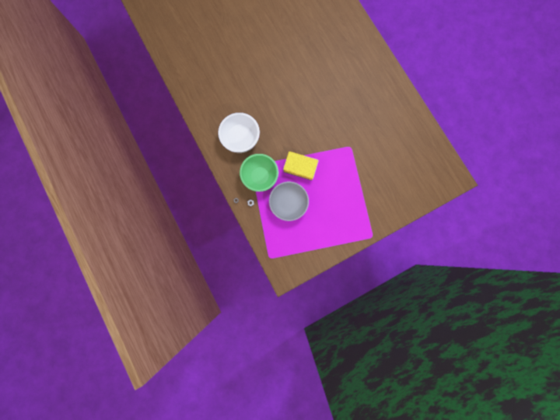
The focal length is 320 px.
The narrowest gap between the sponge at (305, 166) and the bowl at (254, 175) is 2 cm.
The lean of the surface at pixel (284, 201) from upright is 90°.
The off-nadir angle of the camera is 8°.
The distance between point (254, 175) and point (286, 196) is 11 cm.
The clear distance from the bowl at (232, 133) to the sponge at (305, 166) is 10 cm.
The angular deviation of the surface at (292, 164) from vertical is 90°.
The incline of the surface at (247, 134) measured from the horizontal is 0°.
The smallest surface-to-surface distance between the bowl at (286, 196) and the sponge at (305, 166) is 3 cm.
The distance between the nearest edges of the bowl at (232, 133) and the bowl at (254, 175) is 2 cm.
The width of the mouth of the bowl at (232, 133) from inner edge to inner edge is 11 cm.
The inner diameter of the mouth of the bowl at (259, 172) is 10 cm.
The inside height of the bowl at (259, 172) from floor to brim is 4 cm.
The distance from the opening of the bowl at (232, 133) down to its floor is 4 cm.
